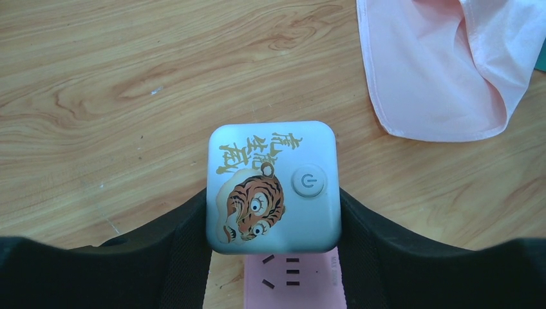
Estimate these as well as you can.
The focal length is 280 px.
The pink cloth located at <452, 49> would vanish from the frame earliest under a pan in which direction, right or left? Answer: left
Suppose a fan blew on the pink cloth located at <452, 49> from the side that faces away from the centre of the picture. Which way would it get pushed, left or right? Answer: left
